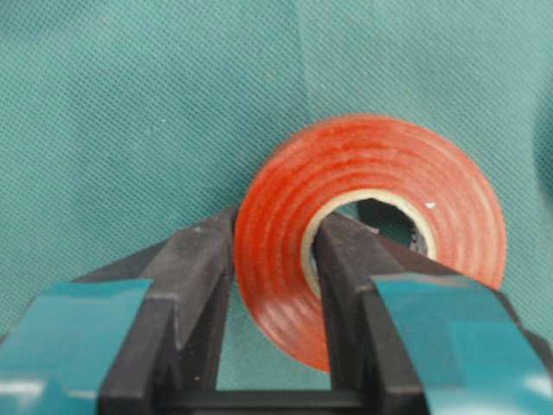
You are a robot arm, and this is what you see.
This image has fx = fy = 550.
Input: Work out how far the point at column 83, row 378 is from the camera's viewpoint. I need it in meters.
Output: ~0.066 m
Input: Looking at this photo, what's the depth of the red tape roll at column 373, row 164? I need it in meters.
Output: ~0.131 m
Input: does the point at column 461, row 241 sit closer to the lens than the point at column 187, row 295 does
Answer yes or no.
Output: no
